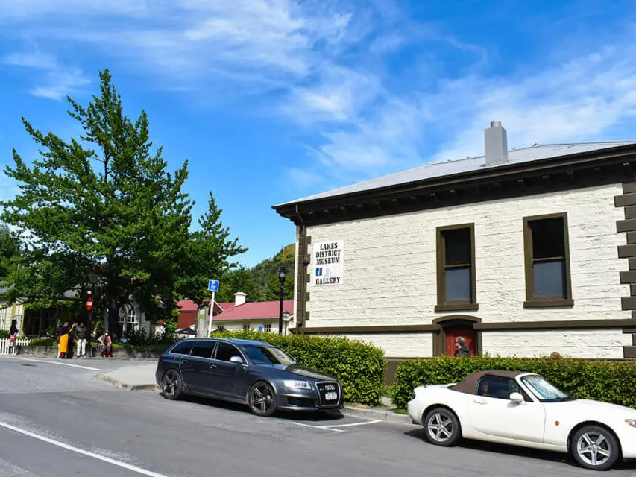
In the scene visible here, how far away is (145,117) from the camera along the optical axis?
3332 centimetres

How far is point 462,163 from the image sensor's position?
20.3 meters

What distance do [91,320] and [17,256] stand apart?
5373mm

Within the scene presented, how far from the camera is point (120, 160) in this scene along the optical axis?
105 feet

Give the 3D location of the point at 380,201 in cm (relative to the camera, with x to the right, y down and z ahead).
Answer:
(198, -117, 1846)

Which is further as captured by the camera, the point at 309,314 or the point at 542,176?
the point at 309,314

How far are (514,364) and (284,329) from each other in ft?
145

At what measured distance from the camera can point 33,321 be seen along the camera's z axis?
43.6 metres

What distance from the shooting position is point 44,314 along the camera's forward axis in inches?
1697

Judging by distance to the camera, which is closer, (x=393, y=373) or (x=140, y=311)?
(x=393, y=373)

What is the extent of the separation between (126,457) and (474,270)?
37.4ft

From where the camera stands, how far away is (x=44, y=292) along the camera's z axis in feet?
103

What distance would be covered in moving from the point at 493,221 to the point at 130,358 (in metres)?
20.8

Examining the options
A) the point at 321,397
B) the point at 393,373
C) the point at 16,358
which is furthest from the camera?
the point at 16,358

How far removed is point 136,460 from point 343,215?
13.0 metres

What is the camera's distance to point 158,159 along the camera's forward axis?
3368 centimetres

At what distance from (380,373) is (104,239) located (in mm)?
19603

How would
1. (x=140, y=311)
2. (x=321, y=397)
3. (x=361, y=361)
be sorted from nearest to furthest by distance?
(x=321, y=397) < (x=361, y=361) < (x=140, y=311)

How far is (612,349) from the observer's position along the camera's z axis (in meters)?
14.2

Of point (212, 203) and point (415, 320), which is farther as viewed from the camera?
point (212, 203)

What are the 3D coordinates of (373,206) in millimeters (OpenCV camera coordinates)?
(1799, -1018, 18746)

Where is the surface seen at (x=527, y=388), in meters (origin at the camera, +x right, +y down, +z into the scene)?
(3.50, 2.51, 9.67)

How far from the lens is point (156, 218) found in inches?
1208
